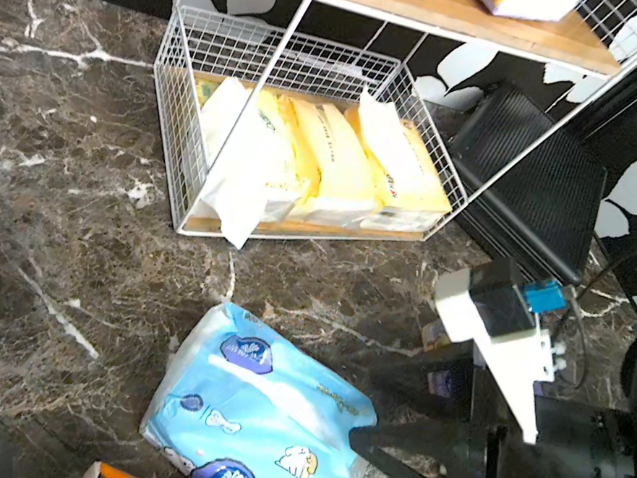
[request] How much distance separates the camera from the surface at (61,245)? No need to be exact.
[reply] approximately 36 centimeters
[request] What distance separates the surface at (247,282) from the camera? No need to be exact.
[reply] approximately 44 centimeters
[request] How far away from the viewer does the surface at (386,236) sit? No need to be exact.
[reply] approximately 55 centimeters
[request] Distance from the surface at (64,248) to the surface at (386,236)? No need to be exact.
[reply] approximately 33 centimeters
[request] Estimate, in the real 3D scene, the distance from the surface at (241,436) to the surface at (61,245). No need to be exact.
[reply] approximately 19 centimeters
